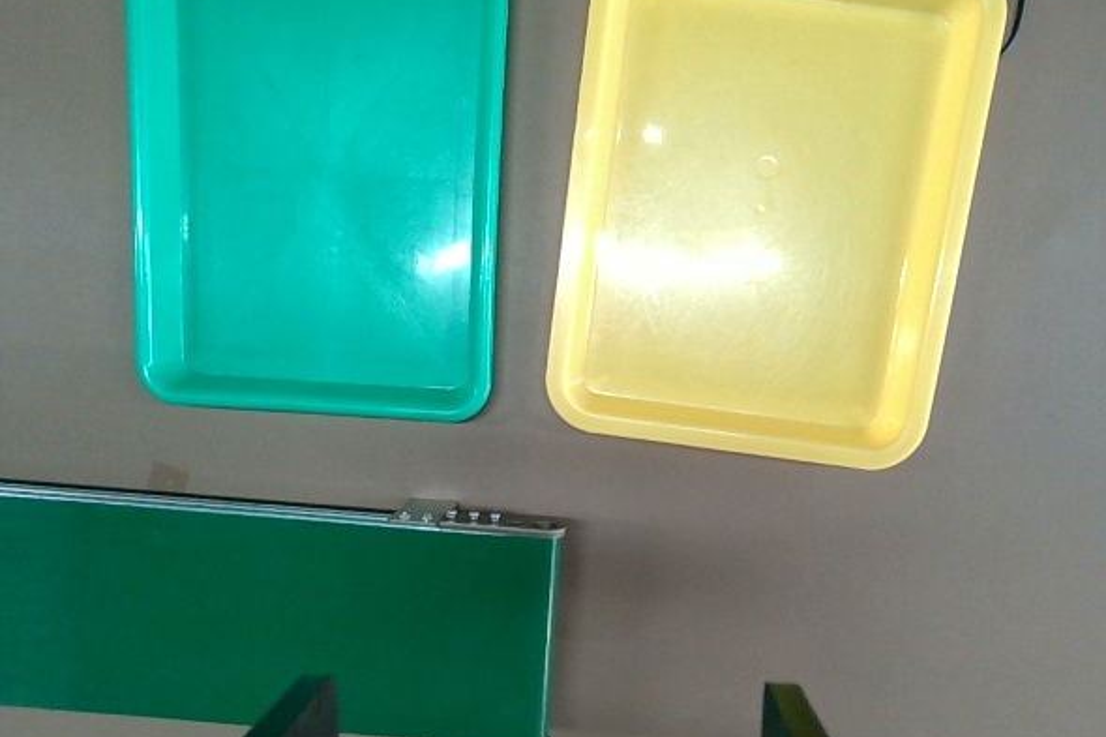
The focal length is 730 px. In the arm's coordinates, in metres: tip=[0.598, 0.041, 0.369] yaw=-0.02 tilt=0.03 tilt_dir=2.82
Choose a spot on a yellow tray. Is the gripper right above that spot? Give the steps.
Yellow tray: pixel (780, 130)
Where the gripper would land: (601, 460)
Gap right in the image ~ 0.126 m
Gap up in the image ~ 0.231 m
Image right, in the arm's axes = (cos(yaw), sin(yaw)) = (cos(-0.02), sin(-0.02)) = (1.000, -0.020)
Image up, in the arm's axes = (-sin(yaw), cos(yaw)) = (0.020, 1.000)
Move = gap right * image right + gap up * image up = 0.126 * (1.000, -0.020) + 0.231 * (0.020, 1.000) = (0.131, 0.228) m
Target = tip + move = (0.598, 0.041) + (0.131, 0.228) = (0.729, 0.269) m
Length of the move = sqrt(0.131**2 + 0.228**2) = 0.263 m
Lined up (within 0.02 m)? 0.263 >= 0.02, so no
